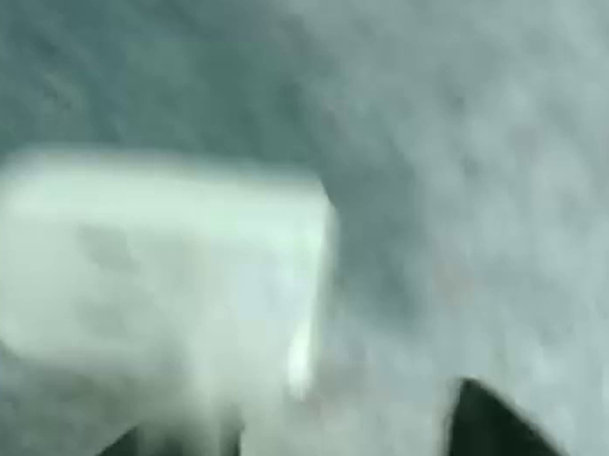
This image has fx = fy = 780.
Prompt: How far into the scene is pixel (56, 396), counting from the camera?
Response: ~137 mm

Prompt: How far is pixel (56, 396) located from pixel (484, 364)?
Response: ~75 mm

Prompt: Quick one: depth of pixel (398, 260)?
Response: ~126 mm

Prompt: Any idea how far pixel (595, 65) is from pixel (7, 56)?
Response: ~84 mm

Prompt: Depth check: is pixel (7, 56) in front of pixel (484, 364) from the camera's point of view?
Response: yep

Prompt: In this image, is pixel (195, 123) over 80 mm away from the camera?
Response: yep

